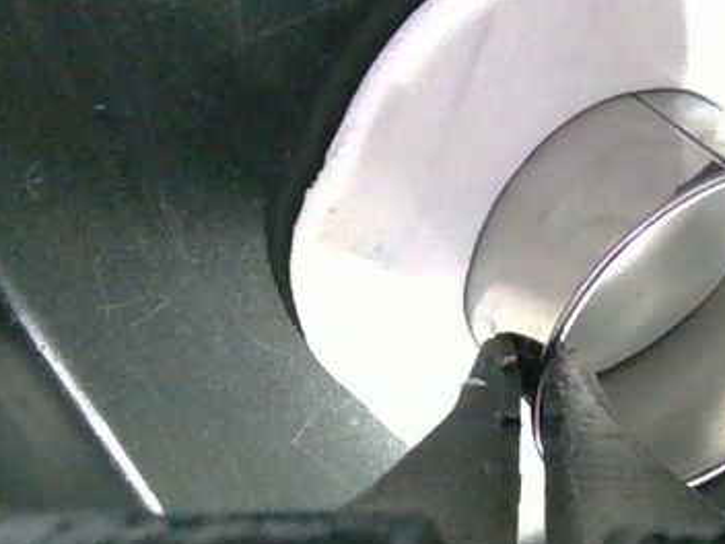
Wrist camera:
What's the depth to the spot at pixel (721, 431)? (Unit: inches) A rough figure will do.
6 inches
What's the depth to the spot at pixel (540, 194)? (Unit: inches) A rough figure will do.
6 inches
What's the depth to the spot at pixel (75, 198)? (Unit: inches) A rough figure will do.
5 inches
